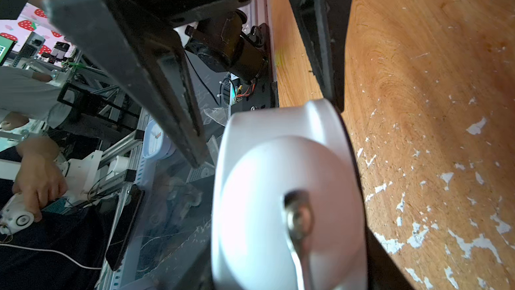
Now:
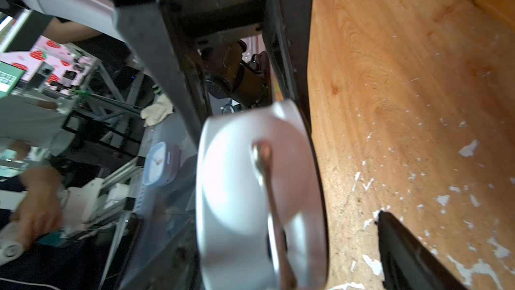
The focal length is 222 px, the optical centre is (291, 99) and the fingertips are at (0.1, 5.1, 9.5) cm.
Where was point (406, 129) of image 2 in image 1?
[412, 106]
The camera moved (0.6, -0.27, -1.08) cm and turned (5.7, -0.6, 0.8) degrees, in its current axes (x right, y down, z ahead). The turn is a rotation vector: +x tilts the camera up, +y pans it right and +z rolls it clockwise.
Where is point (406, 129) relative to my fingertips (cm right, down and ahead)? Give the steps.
Same point in image 1: (412, 106)
Lens distortion: small
Corrected for the turn = (412, 106) rotated by (-5.7, 0.6, -0.8) degrees = (416, 127)
Disparity in x = 416 - 406 = 10 px
Pixels from centre = 416 - 291 = 125 px
Depth = (focal length * move right - pixels from centre * move ahead) / disparity = (222 * 0.6 - 125 * (-1.08)) / 10 = (133.2 - (-135)) / 10 = 268.2 / 10 = 26.8 cm
Right of the camera ~ 14.0 cm
Down from the camera ~ 3.4 cm
Offset = (right, down, depth) - fingertips = (14.0, 3.4, 26.8) - (0.1, 5.1, 9.5) = (13.9, -1.7, 17.3) cm
Between the fingers? no
